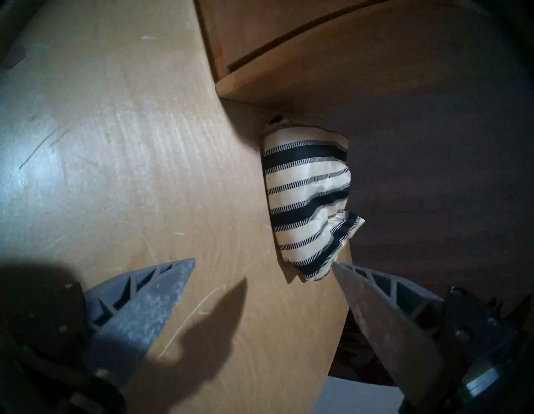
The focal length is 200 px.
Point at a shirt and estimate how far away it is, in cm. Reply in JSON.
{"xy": [306, 199], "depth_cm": 21.1}
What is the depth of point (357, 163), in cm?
89.7
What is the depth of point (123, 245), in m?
0.096
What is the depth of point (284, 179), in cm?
20.4
